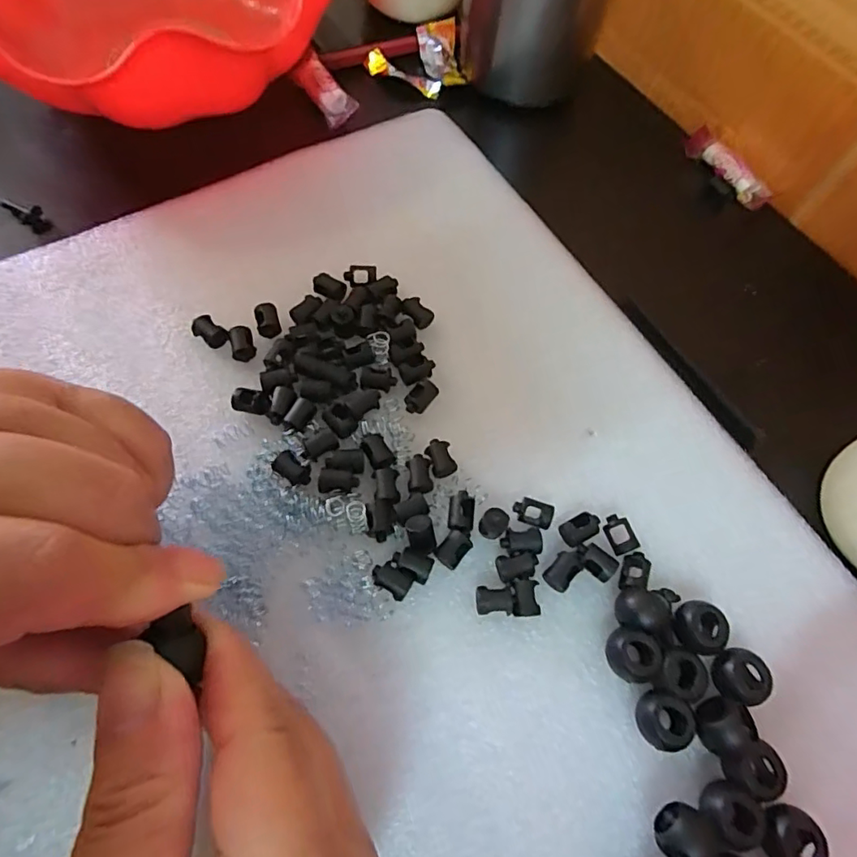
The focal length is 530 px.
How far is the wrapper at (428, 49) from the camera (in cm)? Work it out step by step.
Edge pixels: (365, 68), (456, 26)
True size ≈ 5.9 cm
Size in pixels = sqrt((456 - 365)^2 + (68 - 26)^2) = 100 px
Distance from the camera = focal length * true size / size in pixels = 530 * 5.9 / 100 = 31.3 cm
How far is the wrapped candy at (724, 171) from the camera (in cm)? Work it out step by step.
Edge pixels: (689, 135), (764, 204)
True size ≈ 5.7 cm
Size in pixels = sqrt((764 - 689)^2 + (204 - 135)^2) = 102 px
Distance from the camera = focal length * true size / size in pixels = 530 * 5.7 / 102 = 29.6 cm
